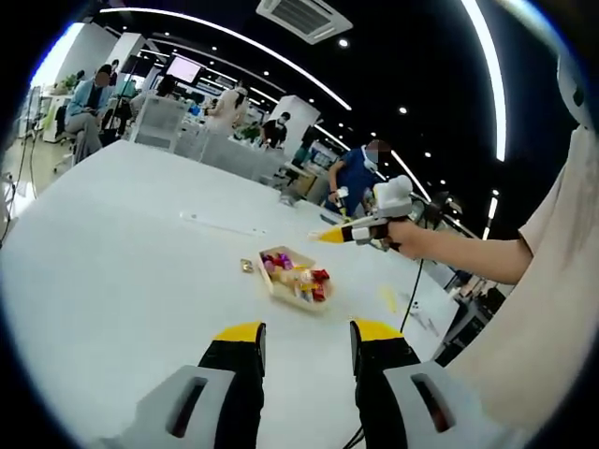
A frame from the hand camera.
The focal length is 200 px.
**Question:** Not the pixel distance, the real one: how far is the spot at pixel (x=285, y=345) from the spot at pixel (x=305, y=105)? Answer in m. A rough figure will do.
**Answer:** 5.8 meters

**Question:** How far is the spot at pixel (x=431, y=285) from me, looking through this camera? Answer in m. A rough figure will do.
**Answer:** 1.3 meters

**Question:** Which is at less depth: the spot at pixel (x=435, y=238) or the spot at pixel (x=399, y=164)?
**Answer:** the spot at pixel (x=435, y=238)

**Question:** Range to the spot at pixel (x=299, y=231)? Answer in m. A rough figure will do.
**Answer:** 0.8 meters

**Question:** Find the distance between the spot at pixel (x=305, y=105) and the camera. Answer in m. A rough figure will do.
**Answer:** 4.8 meters

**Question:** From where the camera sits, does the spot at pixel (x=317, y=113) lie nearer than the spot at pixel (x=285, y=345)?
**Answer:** no

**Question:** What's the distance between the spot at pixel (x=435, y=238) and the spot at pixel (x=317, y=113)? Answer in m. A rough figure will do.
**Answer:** 5.8 meters

